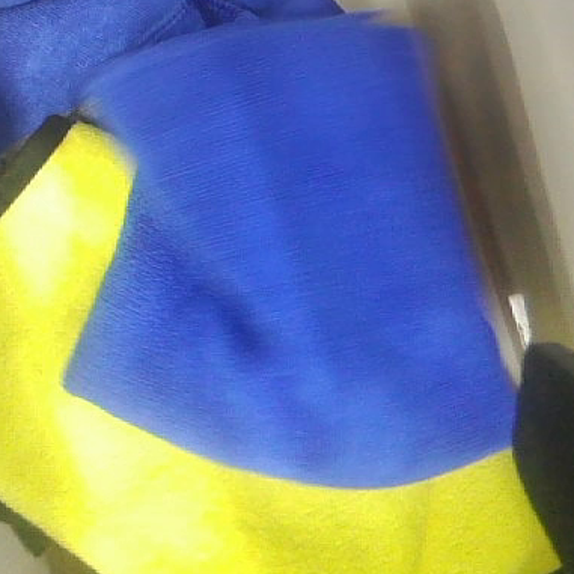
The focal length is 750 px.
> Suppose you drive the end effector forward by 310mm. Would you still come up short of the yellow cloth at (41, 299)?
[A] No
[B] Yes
[A]
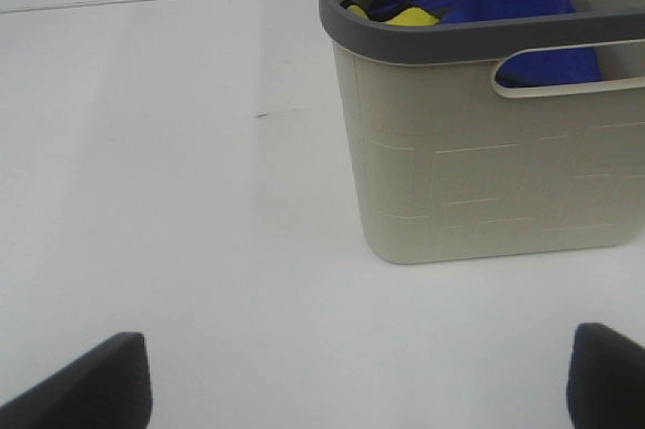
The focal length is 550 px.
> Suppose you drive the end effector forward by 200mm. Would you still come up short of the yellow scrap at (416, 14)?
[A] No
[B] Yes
[B]
